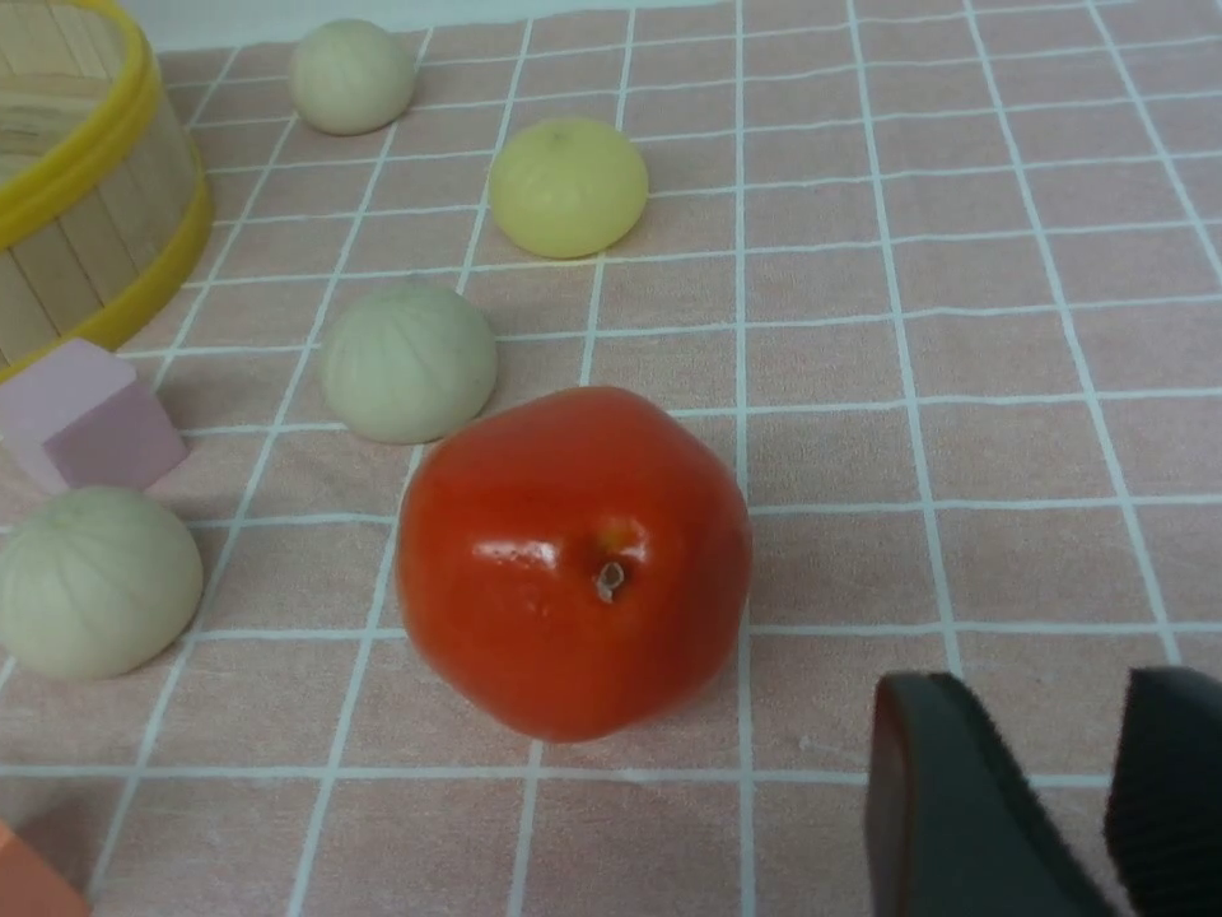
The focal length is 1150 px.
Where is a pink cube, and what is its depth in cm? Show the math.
Position in the image: (77, 415)
Opposite edges: (25, 469), (145, 383)
Apparent size = sqrt((145 - 25)**2 + (469 - 383)**2) = 148 px
True size ~ 4.3 cm
Distance = focal length * true size / apparent size = 1150 * 4.3 / 148 = 33.4 cm
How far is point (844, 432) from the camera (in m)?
0.322
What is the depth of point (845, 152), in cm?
42.3
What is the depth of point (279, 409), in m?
0.368
